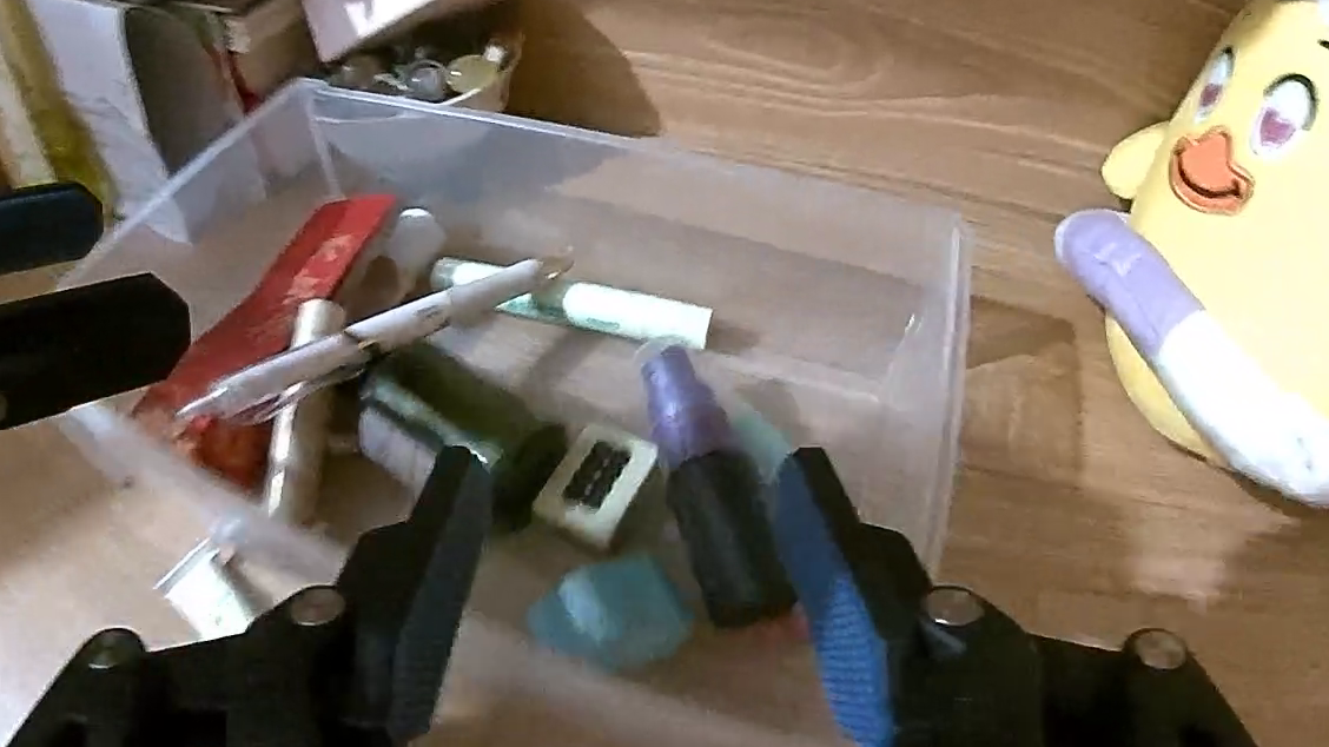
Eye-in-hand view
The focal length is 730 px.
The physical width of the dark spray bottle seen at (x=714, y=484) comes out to 2.5 centimetres.
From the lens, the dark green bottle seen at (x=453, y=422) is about 19.3 centimetres away.
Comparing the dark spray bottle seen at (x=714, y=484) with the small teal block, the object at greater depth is the dark spray bottle.
